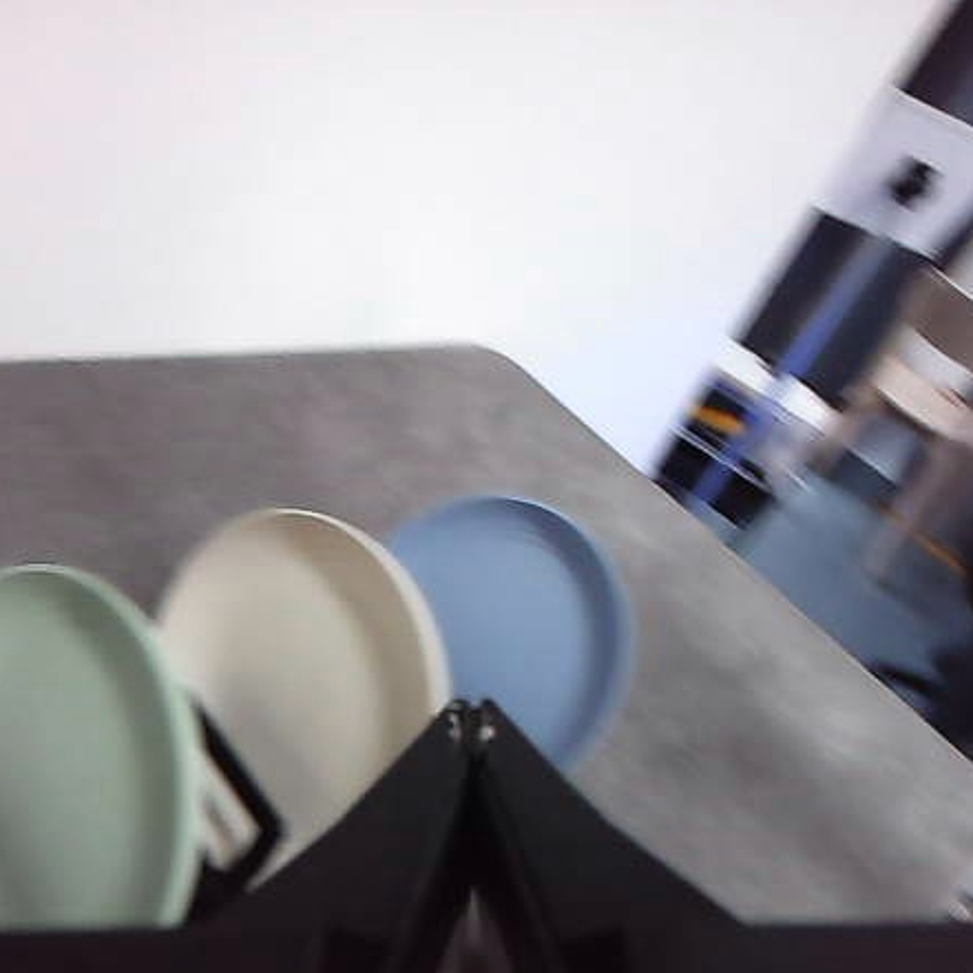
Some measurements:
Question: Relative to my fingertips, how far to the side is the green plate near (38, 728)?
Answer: Left: 0.190 meters

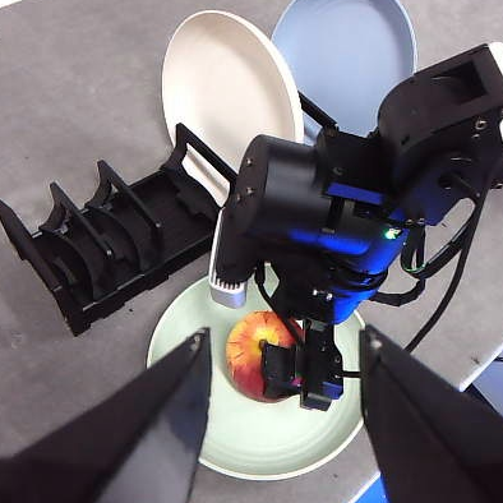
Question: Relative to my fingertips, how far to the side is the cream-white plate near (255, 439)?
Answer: Left: 0.026 meters

